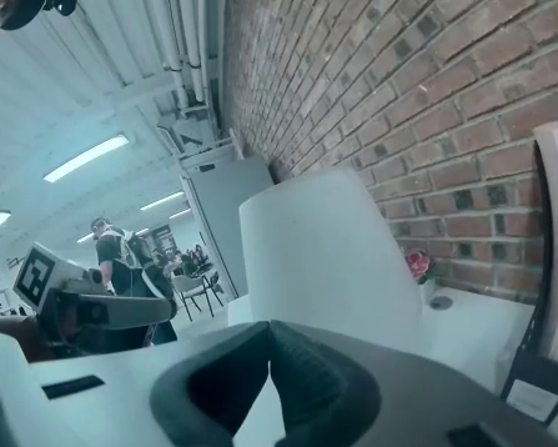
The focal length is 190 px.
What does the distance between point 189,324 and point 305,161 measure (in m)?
2.830

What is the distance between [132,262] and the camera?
153.0 centimetres

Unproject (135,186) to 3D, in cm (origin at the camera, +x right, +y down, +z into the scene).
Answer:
(-271.6, -73.1, 301.8)

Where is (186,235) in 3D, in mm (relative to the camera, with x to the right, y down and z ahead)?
(-1796, 222, 3420)

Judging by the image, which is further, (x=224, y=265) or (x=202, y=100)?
(x=202, y=100)

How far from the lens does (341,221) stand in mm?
151

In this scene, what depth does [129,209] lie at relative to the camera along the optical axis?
301.0cm

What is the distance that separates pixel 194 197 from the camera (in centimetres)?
107.0

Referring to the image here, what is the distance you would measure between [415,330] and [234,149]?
1.905m

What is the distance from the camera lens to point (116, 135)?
4.955 feet

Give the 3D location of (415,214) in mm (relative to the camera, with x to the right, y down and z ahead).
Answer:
(364, -28, 448)

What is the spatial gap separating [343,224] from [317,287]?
55 mm

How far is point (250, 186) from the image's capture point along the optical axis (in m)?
1.170

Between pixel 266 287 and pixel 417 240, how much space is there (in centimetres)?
49.9

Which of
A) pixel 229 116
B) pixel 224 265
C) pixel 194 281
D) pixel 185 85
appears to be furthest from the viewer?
pixel 194 281

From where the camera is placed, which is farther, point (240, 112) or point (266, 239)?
point (240, 112)

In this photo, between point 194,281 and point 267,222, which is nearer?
point 267,222

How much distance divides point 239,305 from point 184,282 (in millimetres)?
2018

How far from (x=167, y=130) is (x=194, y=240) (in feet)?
6.853

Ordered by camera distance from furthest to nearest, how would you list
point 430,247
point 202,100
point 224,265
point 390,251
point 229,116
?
point 229,116, point 202,100, point 224,265, point 430,247, point 390,251

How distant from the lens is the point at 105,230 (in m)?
1.481

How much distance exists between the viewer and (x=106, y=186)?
110.02 inches

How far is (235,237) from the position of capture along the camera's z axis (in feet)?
3.691
